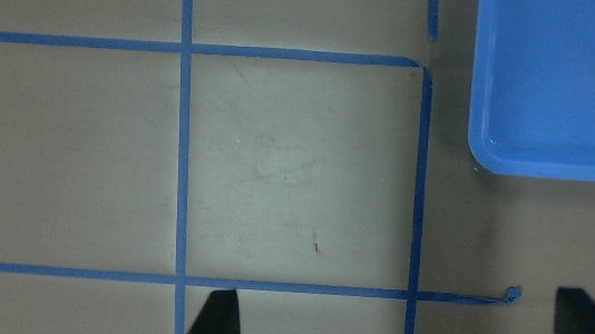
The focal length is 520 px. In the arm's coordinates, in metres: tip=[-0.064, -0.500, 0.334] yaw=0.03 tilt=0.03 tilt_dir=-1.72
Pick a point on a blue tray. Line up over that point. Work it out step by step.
Blue tray: at (593, 74)
Spot straight below the gripper: (374, 117)
Offset right in the image ≈ 0.214 m
Offset up in the image ≈ 0.042 m
Image right, in the arm's axes = (cos(yaw), sin(yaw)) = (cos(0.03), sin(0.03)) = (1.000, 0.030)
Image up, in the arm's axes = (-sin(yaw), cos(yaw)) = (-0.030, 1.000)
Move = offset right * image right + offset up * image up = 0.214 * (1.000, 0.030) + 0.042 * (-0.030, 1.000) = (0.213, 0.048) m
New position = tip + move = (-0.064, -0.500) + (0.213, 0.048) = (0.149, -0.452) m
Length of the move = sqrt(0.213^2 + 0.048^2) = 0.218 m
Already lined up (within 0.02 m)? 0.218 >= 0.02, so no
